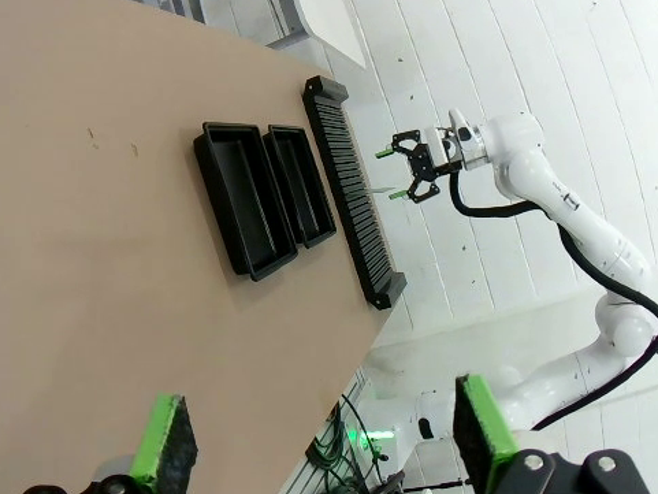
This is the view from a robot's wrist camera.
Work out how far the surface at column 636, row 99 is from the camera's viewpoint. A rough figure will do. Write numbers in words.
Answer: One hundred seventy-five centimetres.
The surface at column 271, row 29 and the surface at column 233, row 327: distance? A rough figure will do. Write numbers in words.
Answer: Two hundred six centimetres.
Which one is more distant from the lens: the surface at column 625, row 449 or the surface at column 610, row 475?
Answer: The surface at column 625, row 449.
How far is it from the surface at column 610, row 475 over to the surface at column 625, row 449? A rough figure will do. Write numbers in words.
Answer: Two hundred forty-six centimetres.
